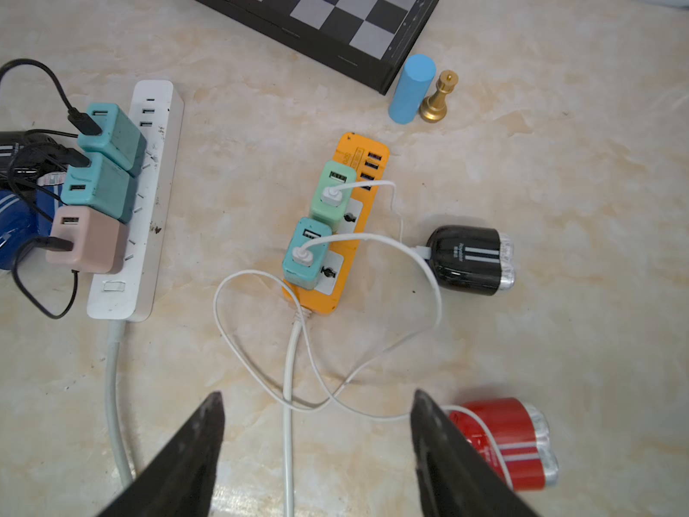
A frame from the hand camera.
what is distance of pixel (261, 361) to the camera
25.1 centimeters
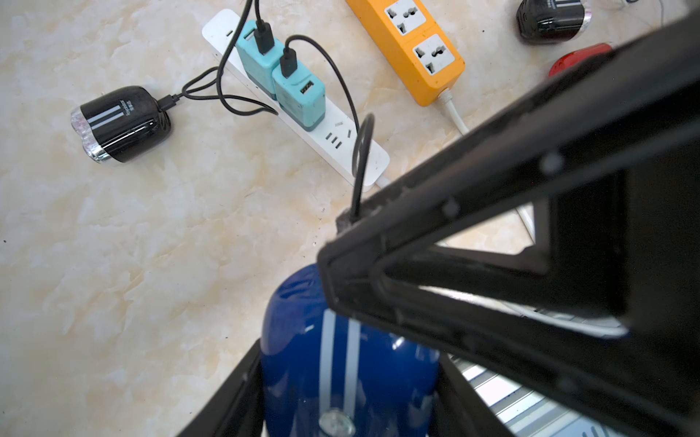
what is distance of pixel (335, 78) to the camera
27.2 centimeters
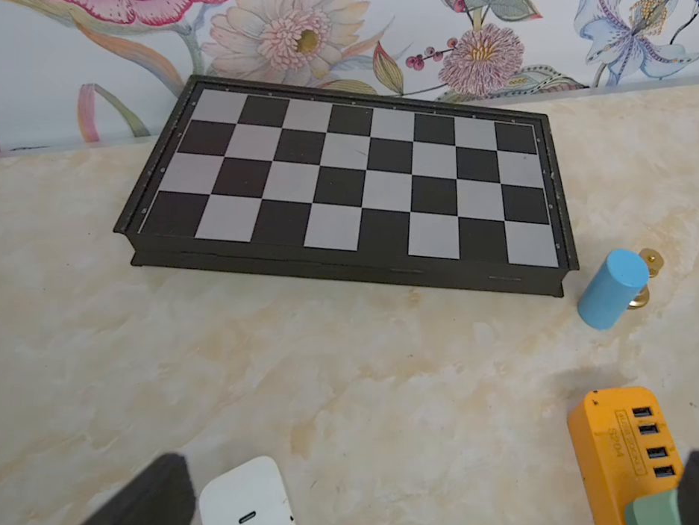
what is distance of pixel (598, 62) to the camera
50.5 centimeters
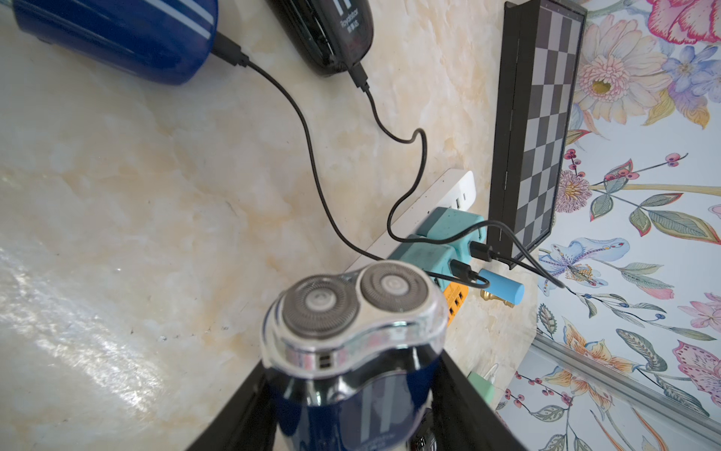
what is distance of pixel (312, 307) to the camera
6.7 centimeters
